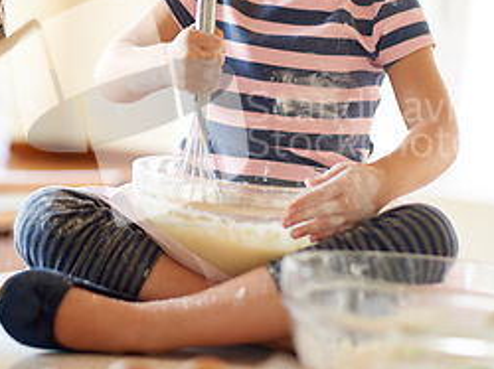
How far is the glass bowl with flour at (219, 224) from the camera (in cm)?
100.3
